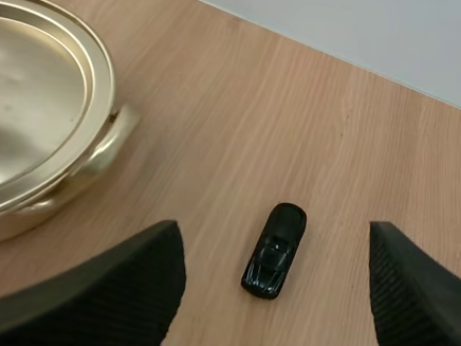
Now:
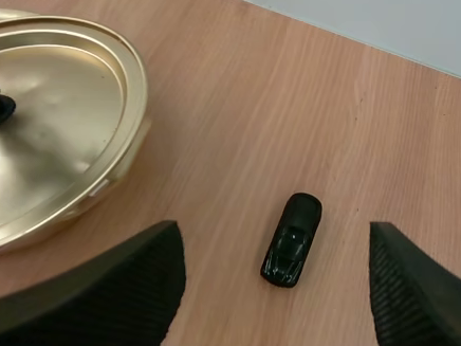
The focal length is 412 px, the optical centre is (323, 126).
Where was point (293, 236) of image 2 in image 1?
[276, 246]
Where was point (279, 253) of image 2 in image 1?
[262, 262]
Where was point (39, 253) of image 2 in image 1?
[5, 254]
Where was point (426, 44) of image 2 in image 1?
[412, 67]
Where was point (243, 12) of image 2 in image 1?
[234, 26]
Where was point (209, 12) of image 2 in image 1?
[200, 23]
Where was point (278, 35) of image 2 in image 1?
[268, 50]
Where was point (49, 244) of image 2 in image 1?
[16, 245]
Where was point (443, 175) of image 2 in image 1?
[426, 193]
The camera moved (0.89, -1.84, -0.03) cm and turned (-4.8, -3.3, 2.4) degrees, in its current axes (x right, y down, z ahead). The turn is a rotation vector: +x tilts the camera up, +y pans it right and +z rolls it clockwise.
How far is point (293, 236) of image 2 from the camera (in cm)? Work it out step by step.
Match in image 1: (276, 246)
Lens distortion: small
Without the rotation = (276, 246) rotated by (4.8, 3.3, -2.4) degrees = (305, 210)
Disparity in y = 210 - 236 = -26 px
Pixels from centre = 210 - 126 = 84 px
Depth = (focal length · move down - pixels from centre · move ahead) / disparity = (412 · (-1.84) - 84 · (-0.03)) / (-26) = (-758.08 - (-2.52)) / (-26) = -755.56 / (-26) = 29.1 cm
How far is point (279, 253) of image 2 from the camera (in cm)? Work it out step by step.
Match in image 1: (262, 262)
Lens distortion: small
Without the rotation = (262, 262) rotated by (4.8, 3.3, -2.4) degrees = (292, 226)
Disparity in y = 226 - 253 = -27 px
Pixels from centre = 226 - 126 = 100 px
Depth = (focal length · move down - pixels from centre · move ahead) / disparity = (412 · (-1.84) - 100 · (-0.03)) / (-27) = (-758.08 - (-3)) / (-27) = -755.08 / (-27) = 28.0 cm
